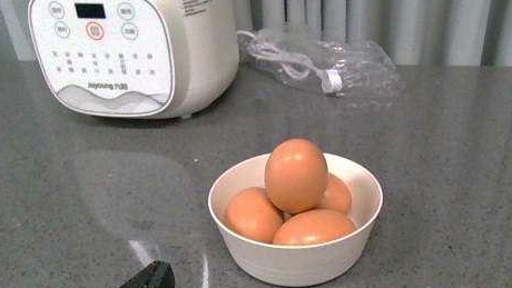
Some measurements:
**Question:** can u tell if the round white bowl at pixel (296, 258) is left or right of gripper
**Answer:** left

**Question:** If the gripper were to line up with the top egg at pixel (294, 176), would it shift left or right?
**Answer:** left

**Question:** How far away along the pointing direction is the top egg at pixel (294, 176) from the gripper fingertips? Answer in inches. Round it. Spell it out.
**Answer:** seven inches

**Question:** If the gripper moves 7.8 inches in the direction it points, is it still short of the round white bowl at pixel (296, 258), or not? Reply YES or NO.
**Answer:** NO

